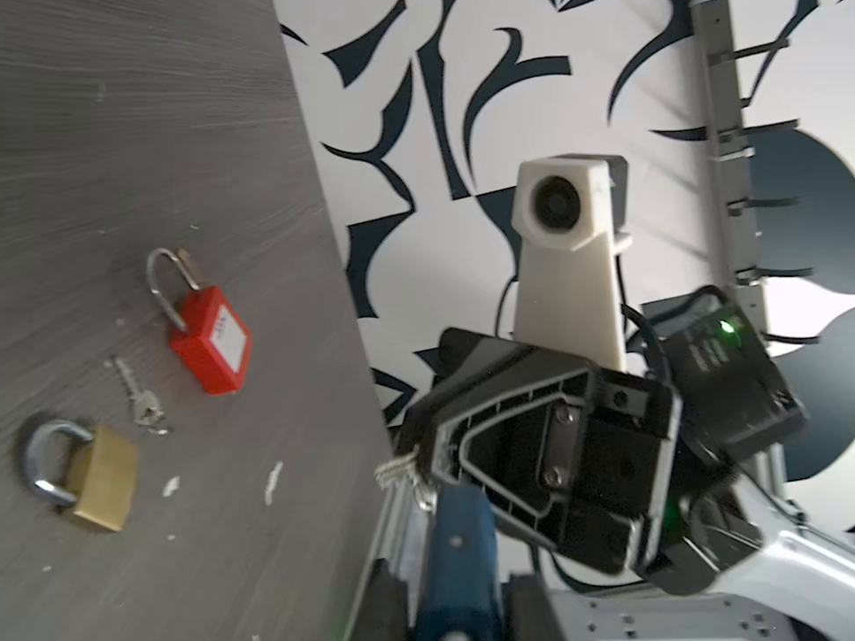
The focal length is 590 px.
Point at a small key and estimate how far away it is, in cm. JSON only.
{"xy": [143, 405], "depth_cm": 28.9}
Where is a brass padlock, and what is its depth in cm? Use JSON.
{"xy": [96, 490], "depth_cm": 24.0}
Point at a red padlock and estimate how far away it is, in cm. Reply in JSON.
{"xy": [209, 335], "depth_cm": 32.6}
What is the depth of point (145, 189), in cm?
32.7
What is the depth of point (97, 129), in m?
0.297
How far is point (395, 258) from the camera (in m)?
0.725
